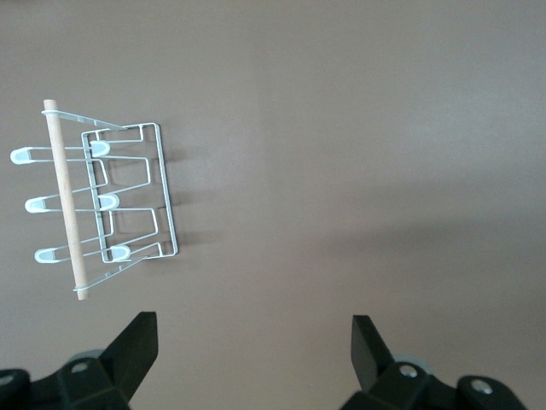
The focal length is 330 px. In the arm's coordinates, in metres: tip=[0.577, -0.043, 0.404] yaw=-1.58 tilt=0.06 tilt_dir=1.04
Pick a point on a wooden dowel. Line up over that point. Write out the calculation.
Wooden dowel: pixel (49, 104)
Where the gripper would land: (281, 231)
Gap right in the image ≈ -0.268 m
Gap up in the image ≈ 0.179 m
Image right, in the arm's axes = (cos(yaw), sin(yaw)) = (cos(-1.58), sin(-1.58)) = (-0.009, -1.000)
Image up, in the arm's axes = (-sin(yaw), cos(yaw)) = (1.000, -0.009)
Move = gap right · image right + gap up · image up = -0.268 · (-0.009, -1.000) + 0.179 · (1.000, -0.009) = (0.181, 0.266) m
New position = tip + move = (0.577, -0.043) + (0.181, 0.266) = (0.758, 0.223) m
Length of the move = √(0.181² + 0.266²) = 0.322 m
Lined up already (within 0.02 m)? 0.322 ≥ 0.02, so no
